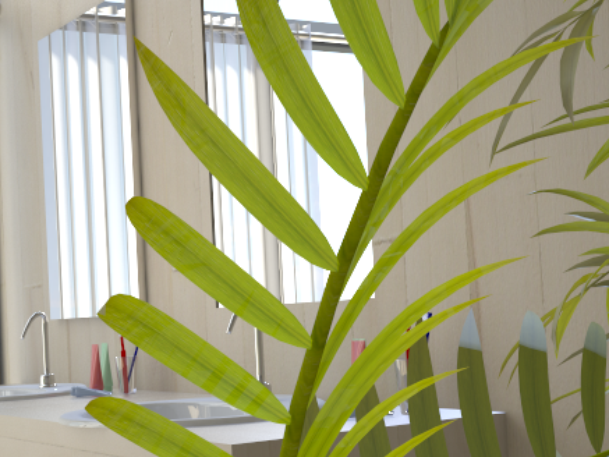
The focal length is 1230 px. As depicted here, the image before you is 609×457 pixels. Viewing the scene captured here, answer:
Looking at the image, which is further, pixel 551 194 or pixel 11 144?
pixel 11 144

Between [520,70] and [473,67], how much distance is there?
12 centimetres

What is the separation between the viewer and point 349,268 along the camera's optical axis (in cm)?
42

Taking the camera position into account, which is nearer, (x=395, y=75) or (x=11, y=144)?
(x=395, y=75)

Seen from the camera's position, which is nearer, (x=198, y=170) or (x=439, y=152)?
(x=439, y=152)

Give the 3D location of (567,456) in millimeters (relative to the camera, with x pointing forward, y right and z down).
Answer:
(1958, 420, 363)

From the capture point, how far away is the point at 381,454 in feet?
2.02

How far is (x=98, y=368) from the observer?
320cm

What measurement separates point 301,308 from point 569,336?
794 millimetres

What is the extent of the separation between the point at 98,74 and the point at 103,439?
153 centimetres

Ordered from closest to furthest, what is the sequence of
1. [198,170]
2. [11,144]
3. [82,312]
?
1. [198,170]
2. [82,312]
3. [11,144]

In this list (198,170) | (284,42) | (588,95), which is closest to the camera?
(284,42)

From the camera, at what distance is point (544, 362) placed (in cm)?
67

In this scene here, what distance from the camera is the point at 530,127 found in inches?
79.8

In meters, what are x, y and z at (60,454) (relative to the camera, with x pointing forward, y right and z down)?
(2.37, -0.47, 0.44)

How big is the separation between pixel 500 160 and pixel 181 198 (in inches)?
46.9

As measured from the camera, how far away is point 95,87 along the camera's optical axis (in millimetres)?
3487

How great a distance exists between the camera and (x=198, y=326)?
302 centimetres

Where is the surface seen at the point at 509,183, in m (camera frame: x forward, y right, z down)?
(2.07, 0.34, -0.08)

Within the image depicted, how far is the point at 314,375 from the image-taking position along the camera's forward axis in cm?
43

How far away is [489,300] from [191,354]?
1.76 m

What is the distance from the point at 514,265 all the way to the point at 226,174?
1.75m

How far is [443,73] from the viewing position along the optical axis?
2217 mm
